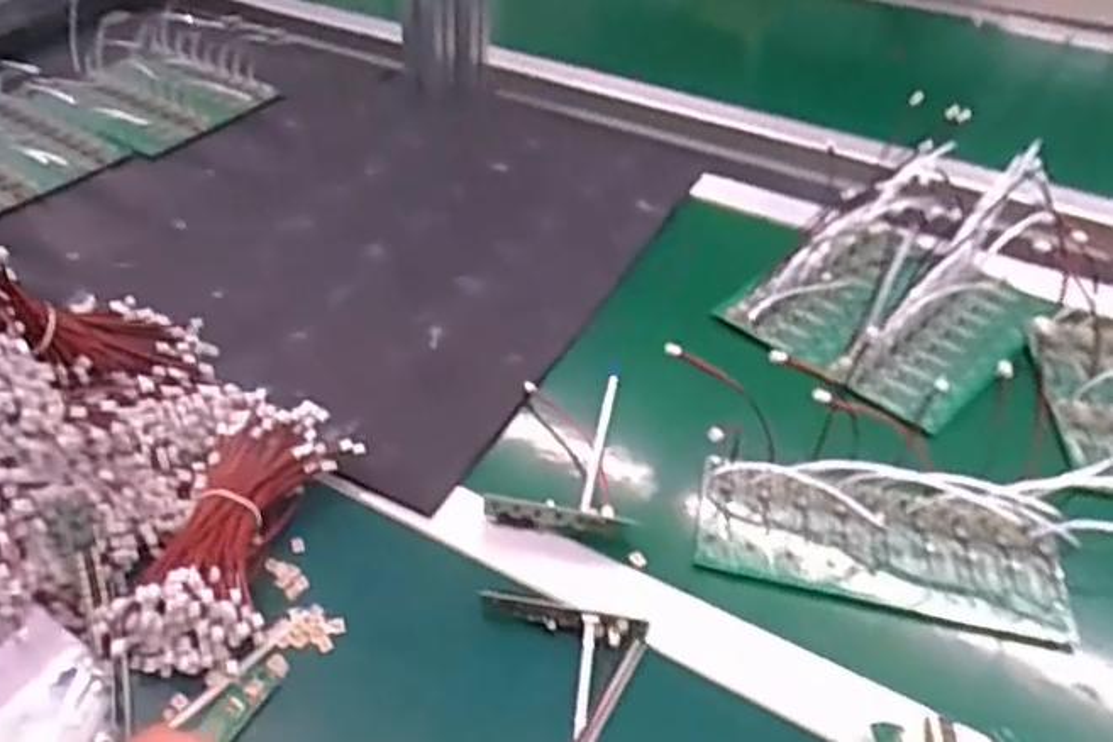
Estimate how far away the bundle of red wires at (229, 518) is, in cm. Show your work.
Edges: (309, 401), (150, 674)
Physical size: about 17.8 cm
Size in pixels = sqrt((309 - 150)^2 + (674 - 401)^2) = 316 px
Focal length: about 940 px
Distance = focal length * physical size / size in pixels = 940 * 17.8 / 316 = 52.9 cm
